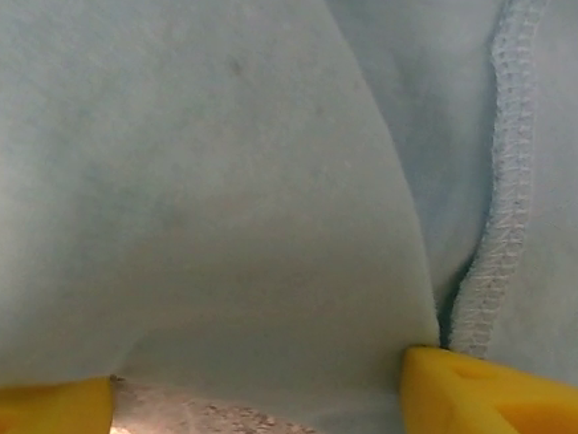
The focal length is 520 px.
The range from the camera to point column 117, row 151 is 6.7 centimeters.
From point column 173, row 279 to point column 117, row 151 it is 2.1 centimeters.
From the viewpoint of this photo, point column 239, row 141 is 7.2 centimeters away.
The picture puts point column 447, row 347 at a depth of 10.2 centimeters.
